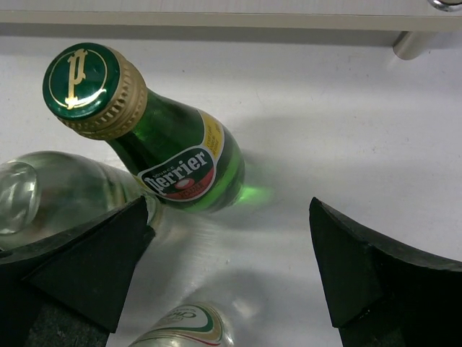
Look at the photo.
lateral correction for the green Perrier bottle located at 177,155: left
